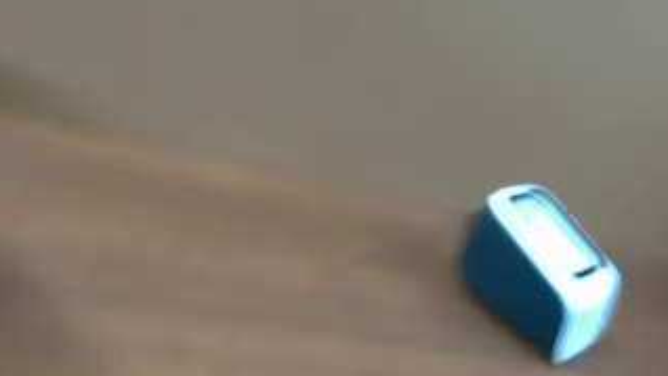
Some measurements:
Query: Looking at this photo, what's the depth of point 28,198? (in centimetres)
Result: 46.9
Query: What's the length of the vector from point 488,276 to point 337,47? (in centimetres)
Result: 23.5
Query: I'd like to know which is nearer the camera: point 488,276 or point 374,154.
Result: point 488,276
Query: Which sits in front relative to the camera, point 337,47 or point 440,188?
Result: point 337,47
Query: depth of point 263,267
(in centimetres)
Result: 49.9
